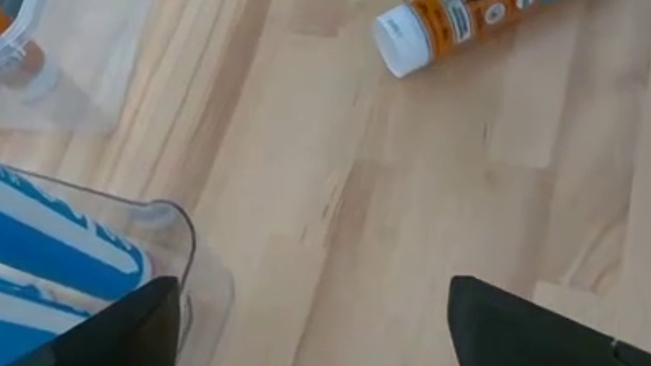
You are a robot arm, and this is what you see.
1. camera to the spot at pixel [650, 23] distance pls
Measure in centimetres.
42.6cm
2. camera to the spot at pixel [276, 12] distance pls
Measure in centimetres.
48.5cm
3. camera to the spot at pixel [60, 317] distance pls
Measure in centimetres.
26.6cm
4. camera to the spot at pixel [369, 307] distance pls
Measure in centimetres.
37.0cm
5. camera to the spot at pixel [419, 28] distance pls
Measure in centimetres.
39.3cm
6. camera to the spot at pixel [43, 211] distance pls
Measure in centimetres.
27.4cm
